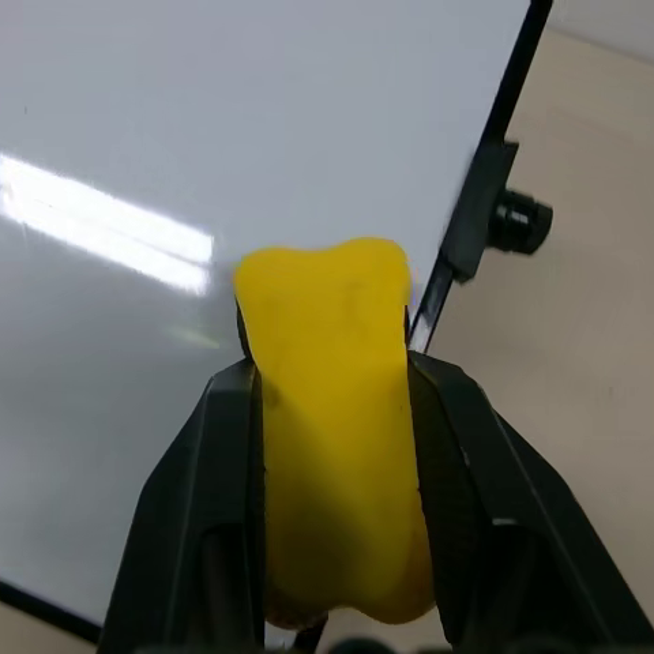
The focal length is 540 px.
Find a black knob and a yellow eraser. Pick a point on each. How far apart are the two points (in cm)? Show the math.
Black knob: pixel (521, 215), depth ≈ 12.1 cm
Yellow eraser: pixel (335, 409), depth ≈ 9.1 cm
Difference in the image plane ≈ 6.0 cm
Depth difference = 12.1 - 9.1 = 3.0 cm
Straight-line distance = sqrt(difference in the image plane^2 + depth difference^2) = sqrt(6.0^2 + 3.0^2) = 6.7 cm
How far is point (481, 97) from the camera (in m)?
0.127
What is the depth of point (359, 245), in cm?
10.8
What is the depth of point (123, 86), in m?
0.128
